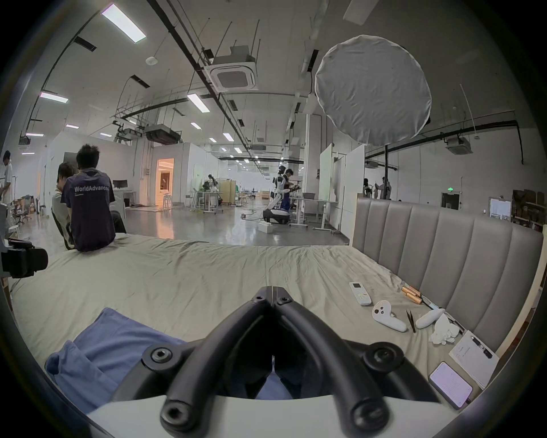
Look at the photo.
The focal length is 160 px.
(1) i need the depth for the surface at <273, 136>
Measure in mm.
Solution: 7347 mm.
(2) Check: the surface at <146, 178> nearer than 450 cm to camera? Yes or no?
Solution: no
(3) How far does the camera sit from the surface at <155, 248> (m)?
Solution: I'd estimate 0.776 m.
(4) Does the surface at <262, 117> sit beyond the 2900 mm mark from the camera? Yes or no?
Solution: yes
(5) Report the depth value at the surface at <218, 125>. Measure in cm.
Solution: Around 640.8 cm.
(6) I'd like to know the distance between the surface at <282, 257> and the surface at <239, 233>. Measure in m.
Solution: They're about 2.522 m apart.
